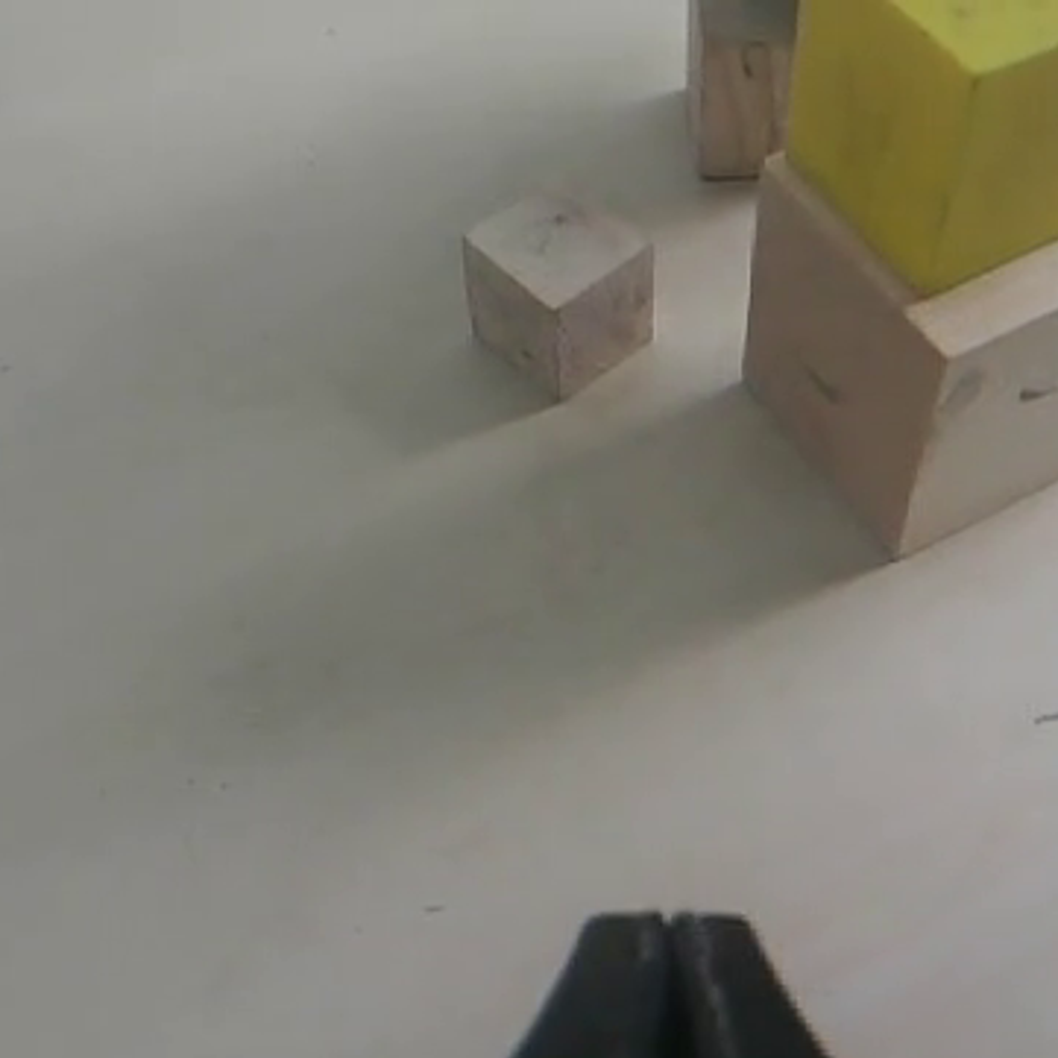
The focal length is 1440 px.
The yellow cube seen at x=974, y=130 is how far from the small wood cube seen at x=558, y=276?
1. 7.9 inches
2. 17.0 inches
3. 11.6 inches
4. 5.4 inches
4
What's the actual width across the small wood cube seen at x=558, y=276?
1. 1.6 inches
2. 2.3 inches
3. 0.8 inches
4. 1.1 inches
2
Nearer to camera: the yellow cube seen at x=974, y=130, or the small wood cube seen at x=558, y=276?
1. the small wood cube
2. the yellow cube
2
